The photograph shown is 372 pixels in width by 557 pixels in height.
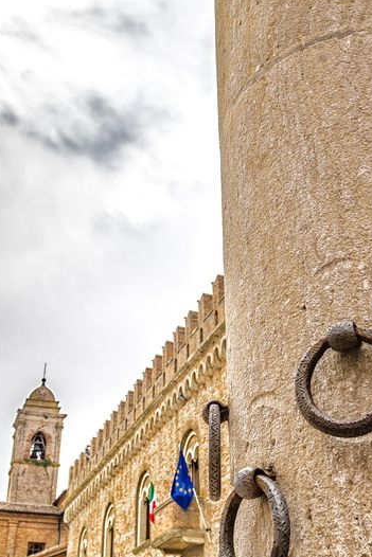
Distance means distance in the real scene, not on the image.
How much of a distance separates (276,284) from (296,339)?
0.16 meters

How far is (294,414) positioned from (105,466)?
20.4 m

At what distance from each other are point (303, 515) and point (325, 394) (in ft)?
0.76

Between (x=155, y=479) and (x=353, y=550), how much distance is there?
16264mm

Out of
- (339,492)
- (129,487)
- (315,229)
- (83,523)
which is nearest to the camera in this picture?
(339,492)

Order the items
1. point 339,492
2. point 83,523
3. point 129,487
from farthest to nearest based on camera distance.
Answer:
point 83,523
point 129,487
point 339,492

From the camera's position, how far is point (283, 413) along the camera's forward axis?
1621mm

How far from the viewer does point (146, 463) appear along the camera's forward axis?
18.0 meters

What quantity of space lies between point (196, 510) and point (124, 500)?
562 cm

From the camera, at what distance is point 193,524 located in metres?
14.1

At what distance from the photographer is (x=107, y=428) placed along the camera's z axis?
2198 centimetres

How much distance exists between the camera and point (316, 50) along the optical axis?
1881mm

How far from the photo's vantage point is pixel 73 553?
24524mm

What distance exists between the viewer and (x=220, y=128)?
230cm

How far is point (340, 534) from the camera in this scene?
4.58 ft

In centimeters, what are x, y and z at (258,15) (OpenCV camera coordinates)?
(20, -73, 208)

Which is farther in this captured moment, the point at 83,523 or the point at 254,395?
the point at 83,523

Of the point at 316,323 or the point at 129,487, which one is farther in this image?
the point at 129,487

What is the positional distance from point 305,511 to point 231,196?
908 mm

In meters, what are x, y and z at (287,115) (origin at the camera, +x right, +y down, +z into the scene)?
(0.25, -0.41, 1.88)

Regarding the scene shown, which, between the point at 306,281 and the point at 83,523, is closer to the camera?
the point at 306,281

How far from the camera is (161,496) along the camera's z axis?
1621 cm

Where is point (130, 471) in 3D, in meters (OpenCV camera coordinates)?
(-1.35, 4.75, 19.13)
